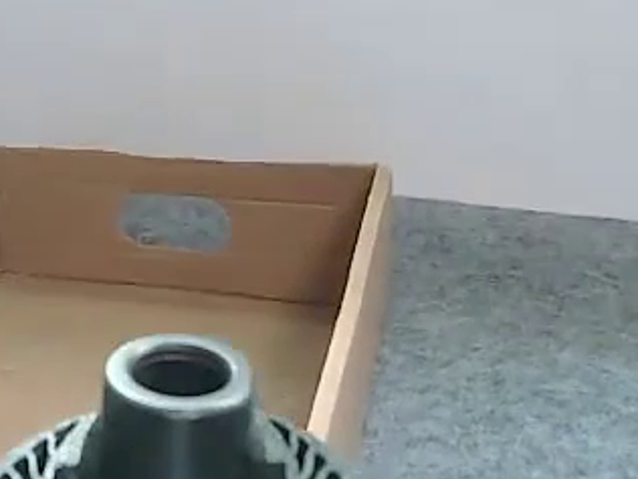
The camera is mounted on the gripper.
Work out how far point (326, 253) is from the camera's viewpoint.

Looks like 37.4 cm.

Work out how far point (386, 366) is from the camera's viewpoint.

Looks like 35.9 cm.

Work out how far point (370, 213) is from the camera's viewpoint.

Looks like 32.1 cm.

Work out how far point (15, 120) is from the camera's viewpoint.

Looks like 51.9 cm.

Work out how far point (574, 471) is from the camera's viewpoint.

Looks like 30.8 cm.

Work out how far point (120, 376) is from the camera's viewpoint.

Looks like 10.7 cm.

